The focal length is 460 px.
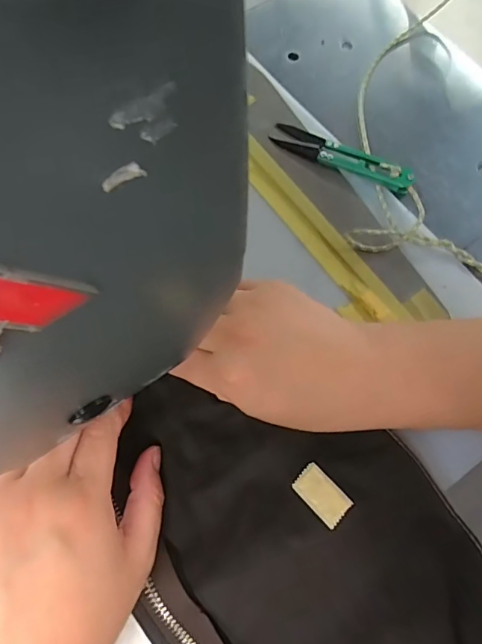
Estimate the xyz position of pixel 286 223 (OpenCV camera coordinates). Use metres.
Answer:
(0.032, -0.068, 0.317)

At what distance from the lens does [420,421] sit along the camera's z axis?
0.236 meters

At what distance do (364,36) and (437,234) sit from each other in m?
0.192

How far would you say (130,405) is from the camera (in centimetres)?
25.4

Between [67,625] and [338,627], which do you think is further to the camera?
[338,627]

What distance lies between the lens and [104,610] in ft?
0.641

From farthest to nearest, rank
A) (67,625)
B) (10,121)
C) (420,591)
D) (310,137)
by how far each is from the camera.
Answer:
(310,137) > (420,591) > (10,121) > (67,625)

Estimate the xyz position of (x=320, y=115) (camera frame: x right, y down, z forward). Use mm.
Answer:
(61, -159, 353)

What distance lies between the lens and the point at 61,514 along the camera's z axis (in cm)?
19.3

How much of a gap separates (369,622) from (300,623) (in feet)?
0.111

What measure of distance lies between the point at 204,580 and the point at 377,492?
0.101 m

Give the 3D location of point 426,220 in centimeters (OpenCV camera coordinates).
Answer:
(13.1, -7.2, 32.4)

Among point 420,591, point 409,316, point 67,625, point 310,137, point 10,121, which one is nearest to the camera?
point 67,625

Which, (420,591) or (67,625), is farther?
(420,591)

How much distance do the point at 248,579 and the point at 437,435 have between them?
0.441 ft

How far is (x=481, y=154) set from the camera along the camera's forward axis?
345 mm

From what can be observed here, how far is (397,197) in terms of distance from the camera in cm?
32.8

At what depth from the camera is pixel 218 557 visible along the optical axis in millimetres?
234

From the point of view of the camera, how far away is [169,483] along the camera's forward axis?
252 millimetres

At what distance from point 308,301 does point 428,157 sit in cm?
17.9

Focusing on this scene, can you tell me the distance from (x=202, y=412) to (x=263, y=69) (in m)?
0.270

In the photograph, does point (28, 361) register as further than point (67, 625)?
Yes

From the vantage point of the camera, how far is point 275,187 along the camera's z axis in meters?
0.326
